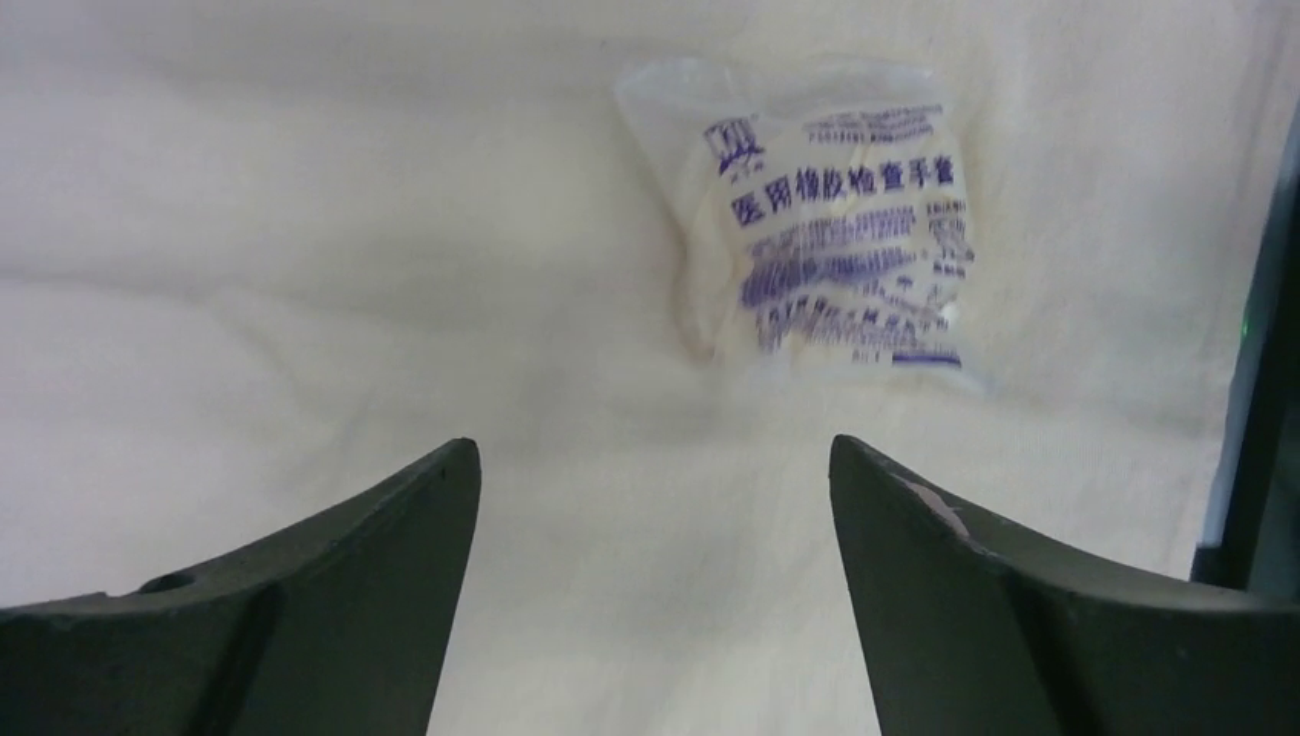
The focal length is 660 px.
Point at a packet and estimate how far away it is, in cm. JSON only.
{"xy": [805, 157], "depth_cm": 15.6}
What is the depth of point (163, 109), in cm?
17.7
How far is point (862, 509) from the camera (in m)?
0.124
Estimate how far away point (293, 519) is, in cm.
19.3
